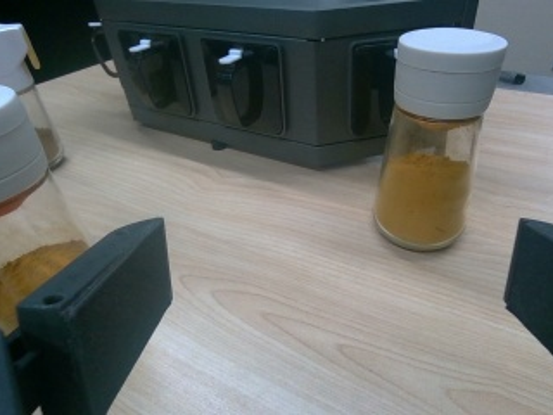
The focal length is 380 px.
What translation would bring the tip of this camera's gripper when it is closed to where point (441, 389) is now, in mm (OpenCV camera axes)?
(68, 87, 76)

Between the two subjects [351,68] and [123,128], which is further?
[123,128]

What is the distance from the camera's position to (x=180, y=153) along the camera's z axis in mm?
431

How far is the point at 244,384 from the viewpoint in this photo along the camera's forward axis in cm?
20.1

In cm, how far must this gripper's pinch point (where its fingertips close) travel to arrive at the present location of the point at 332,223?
19.5

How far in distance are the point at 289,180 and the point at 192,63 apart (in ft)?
0.49

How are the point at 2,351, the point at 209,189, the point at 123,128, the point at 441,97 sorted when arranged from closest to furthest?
1. the point at 2,351
2. the point at 441,97
3. the point at 209,189
4. the point at 123,128

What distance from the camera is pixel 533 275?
0.08m

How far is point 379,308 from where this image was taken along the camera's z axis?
0.761 feet

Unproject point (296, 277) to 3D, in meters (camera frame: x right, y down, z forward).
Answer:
(0.014, 0.048, 0.260)

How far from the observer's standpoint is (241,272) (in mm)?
270

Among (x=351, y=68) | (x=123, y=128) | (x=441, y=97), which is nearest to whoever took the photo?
(x=441, y=97)

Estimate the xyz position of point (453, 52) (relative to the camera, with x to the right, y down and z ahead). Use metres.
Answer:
(0.092, -0.080, 0.188)

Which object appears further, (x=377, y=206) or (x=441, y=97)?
(x=377, y=206)

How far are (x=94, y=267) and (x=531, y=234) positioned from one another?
0.09 m

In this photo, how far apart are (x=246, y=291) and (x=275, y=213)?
8.7cm

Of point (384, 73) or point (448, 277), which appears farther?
point (384, 73)

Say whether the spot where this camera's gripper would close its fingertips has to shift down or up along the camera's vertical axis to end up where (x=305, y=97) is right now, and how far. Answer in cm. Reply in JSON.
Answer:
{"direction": "up", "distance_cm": 10.1}

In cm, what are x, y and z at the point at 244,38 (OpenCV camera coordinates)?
(-2.7, -14.4, 32.4)

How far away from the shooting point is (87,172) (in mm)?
413

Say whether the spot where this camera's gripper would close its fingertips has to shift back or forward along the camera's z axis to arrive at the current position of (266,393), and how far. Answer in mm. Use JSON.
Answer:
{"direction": "forward", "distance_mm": 84}

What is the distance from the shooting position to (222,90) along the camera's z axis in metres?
0.33

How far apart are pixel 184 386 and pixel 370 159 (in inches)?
10.79

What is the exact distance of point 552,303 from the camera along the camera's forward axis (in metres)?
0.08

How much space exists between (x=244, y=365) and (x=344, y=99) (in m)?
0.23

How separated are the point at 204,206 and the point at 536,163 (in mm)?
326

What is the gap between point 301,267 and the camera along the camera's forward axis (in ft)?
0.88
